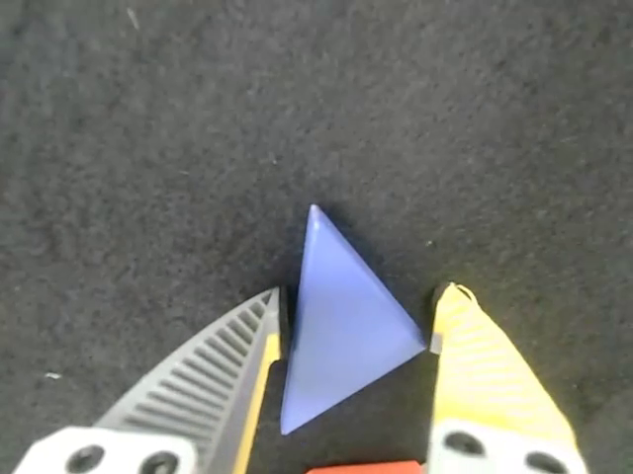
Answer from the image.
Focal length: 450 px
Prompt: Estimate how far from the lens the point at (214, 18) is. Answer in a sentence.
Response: From where the picture was taken, the point at (214, 18) is about 86 mm away.

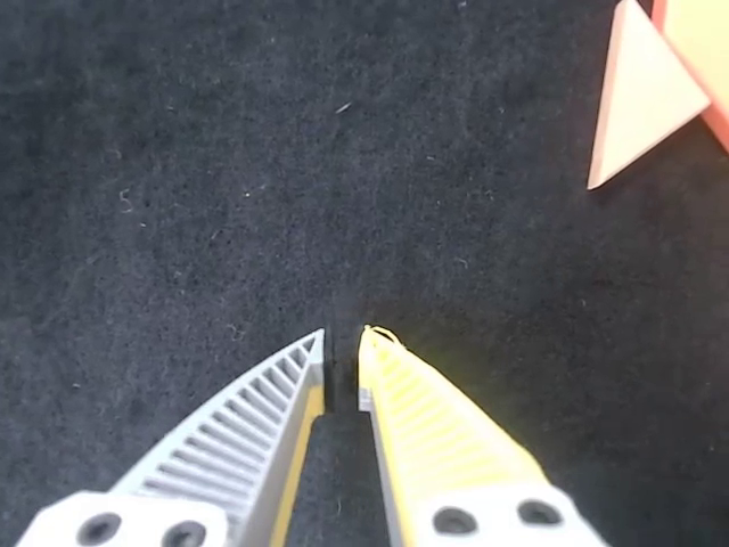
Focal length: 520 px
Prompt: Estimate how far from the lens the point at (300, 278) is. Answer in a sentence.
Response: From where the picture was taken, the point at (300, 278) is about 137 mm away.

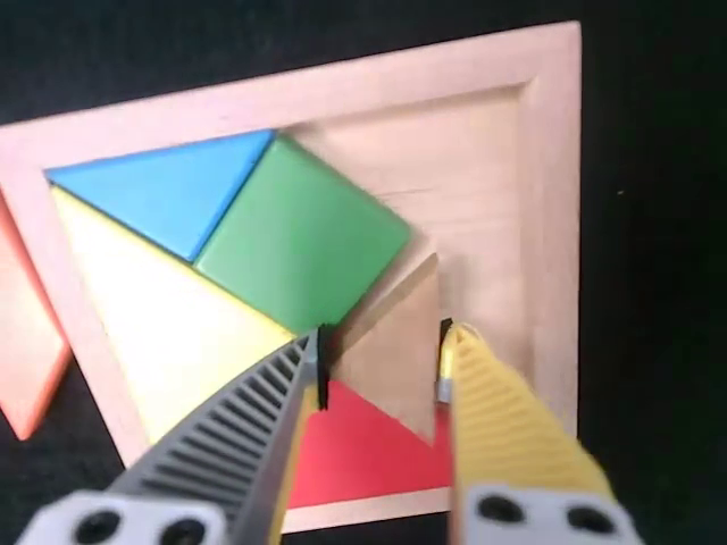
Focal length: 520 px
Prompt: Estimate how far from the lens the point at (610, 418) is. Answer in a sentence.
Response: From where the picture was taken, the point at (610, 418) is about 140 mm away.

